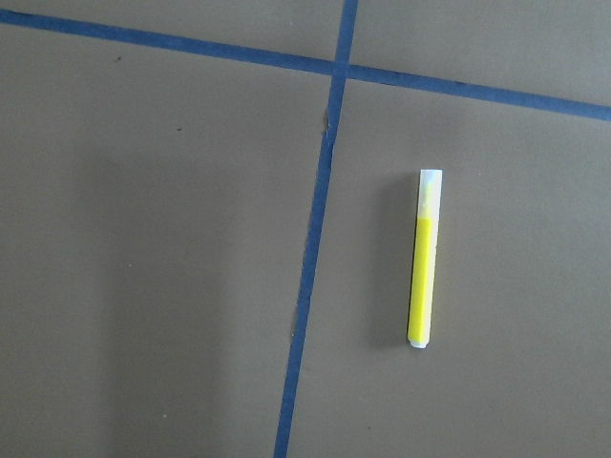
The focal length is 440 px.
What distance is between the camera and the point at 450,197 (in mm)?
343

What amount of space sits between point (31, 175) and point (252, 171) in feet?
0.554

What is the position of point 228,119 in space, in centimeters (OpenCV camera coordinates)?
(-6.0, -8.2, 33.7)

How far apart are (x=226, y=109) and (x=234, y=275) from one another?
128mm

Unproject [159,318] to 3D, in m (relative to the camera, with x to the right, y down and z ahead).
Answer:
(-0.115, 0.071, 0.347)

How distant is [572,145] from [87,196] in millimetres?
377

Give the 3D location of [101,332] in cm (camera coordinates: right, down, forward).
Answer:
(-16.1, 8.3, 34.7)

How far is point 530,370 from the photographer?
35.3 cm

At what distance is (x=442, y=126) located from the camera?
339 mm

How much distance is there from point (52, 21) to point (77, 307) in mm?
218

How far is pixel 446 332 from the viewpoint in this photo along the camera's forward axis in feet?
1.148

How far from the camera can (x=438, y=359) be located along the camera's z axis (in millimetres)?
351

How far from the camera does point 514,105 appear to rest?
339 millimetres

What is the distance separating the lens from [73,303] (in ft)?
1.131

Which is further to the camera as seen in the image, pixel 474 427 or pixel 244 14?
pixel 474 427

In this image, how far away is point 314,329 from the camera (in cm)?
34.8

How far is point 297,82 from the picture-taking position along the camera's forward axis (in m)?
0.336

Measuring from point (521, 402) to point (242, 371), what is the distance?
0.225 metres

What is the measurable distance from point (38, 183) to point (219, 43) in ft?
0.574

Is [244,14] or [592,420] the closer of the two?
[244,14]
